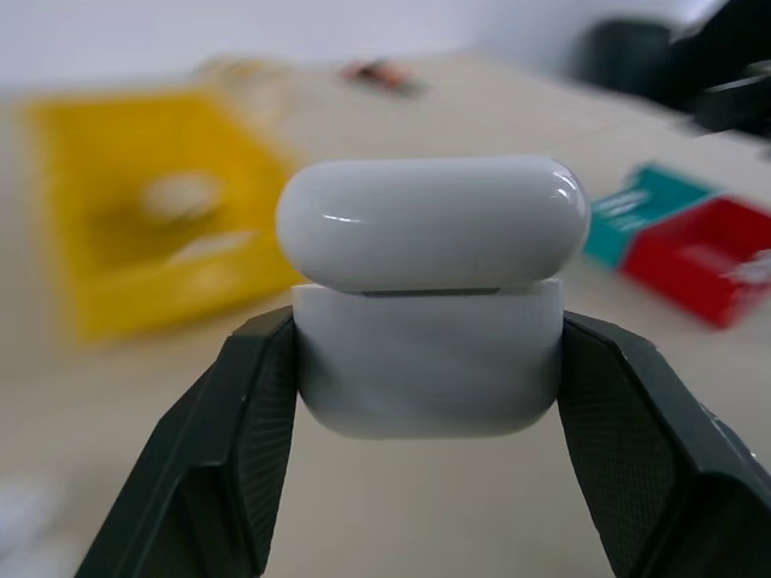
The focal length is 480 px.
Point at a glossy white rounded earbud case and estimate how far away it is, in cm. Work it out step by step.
Location: (429, 318)
Endpoints: (431, 159), (440, 435)
Size in the image = sqrt((440 - 431)^2 + (435 - 159)^2) = 276 px
Physical size: about 4.9 cm
Distance = focal length * physical size / size in the image = 480 * 4.9 / 276 = 8.5 cm
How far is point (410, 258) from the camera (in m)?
0.08
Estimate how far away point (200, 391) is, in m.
0.07
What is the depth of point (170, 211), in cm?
33.5
